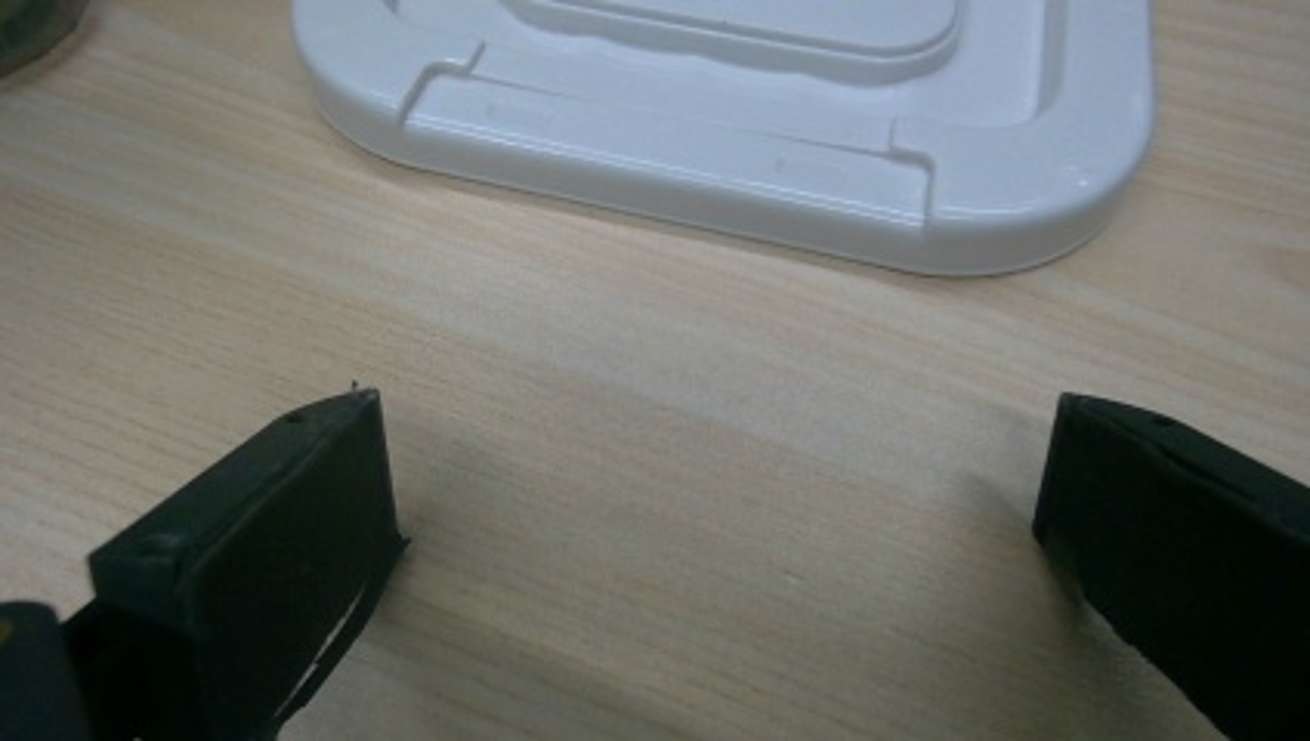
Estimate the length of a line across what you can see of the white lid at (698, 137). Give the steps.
Actual size ≈ 14.5 cm
Endpoints: (347, 137), (1147, 137)
Size in the image = 1147 - 347 = 800 px
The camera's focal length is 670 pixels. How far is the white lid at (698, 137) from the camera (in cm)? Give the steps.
Depth = focal length · actual size / size in the image = 670 · 14.5 / 800 = 12.1 cm
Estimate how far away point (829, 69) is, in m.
0.129
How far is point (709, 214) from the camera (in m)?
0.118
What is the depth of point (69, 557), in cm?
9.5
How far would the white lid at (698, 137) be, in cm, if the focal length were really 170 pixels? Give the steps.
Depth = focal length · actual size / size in the image = 170 · 14.5 / 800 = 3.1 cm
